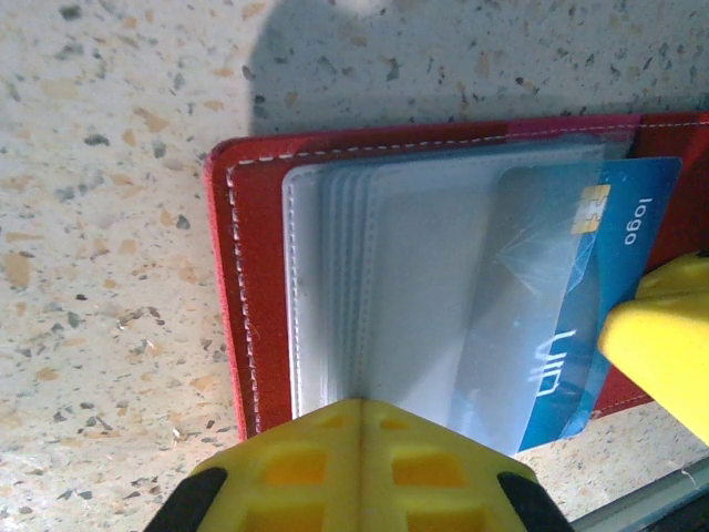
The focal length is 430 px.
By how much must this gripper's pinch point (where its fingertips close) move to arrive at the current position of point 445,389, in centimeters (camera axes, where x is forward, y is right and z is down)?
(0.7, 2.0, -0.5)

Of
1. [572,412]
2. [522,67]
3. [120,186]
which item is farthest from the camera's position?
[572,412]

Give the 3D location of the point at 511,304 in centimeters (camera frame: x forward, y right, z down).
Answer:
(9.6, 3.5, 0.9)

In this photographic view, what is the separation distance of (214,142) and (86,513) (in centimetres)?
8.1

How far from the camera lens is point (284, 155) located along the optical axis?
0.067 metres

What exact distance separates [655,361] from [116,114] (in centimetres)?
12.7

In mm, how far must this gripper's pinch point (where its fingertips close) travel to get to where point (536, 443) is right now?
69

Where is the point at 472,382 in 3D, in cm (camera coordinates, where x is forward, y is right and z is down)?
(10.3, 2.8, 2.8)

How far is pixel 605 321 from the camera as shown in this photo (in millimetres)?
115

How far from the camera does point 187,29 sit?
60 millimetres

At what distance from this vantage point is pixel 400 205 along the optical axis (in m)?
0.073

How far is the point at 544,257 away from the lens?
9.3cm

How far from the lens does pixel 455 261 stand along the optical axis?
8.3 centimetres

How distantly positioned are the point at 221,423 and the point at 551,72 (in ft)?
0.337

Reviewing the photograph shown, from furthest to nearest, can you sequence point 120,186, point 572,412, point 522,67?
point 572,412 > point 522,67 > point 120,186

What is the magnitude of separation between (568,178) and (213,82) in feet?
0.224

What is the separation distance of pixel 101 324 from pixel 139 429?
0.026 metres

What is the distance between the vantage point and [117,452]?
8.6 cm

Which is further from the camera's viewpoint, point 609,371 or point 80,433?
point 609,371

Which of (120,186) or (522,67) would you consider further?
(522,67)

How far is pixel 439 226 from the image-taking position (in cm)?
7.8

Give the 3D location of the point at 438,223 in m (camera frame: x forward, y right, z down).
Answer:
(0.078, 0.015, -0.008)

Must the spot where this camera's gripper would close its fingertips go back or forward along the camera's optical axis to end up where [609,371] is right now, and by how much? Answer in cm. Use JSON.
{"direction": "forward", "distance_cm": 4.6}

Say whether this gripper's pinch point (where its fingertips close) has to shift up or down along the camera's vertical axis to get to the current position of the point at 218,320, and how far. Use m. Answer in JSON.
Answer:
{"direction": "up", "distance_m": 0.024}

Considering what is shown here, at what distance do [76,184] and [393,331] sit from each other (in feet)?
0.193

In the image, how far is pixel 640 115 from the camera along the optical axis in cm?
10.1
